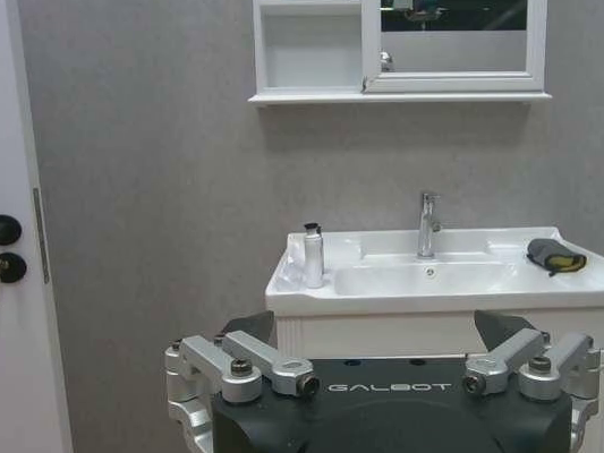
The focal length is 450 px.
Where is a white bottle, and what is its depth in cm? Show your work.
Pixel: (313, 237)
Opposite edges: (313, 223), (313, 288)
Size in the image = 288 − 223 = 65 px
Real size ≈ 14.6 cm
Distance from the camera = focal length × real size / size in the image = 450 × 14.6 / 65 = 101.1 cm
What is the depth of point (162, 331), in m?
1.352
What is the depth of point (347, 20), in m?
1.206
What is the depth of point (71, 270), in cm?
131.0
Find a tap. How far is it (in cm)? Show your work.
Pixel: (430, 223)
Opposite edges: (427, 259), (431, 193)
Size in the image = √((431 − 427)² + (259 − 193)²) = 66 px
Real size ≈ 18.6 cm
Distance from the camera = focal length × real size / size in the image = 450 × 18.6 / 66 = 126.8 cm
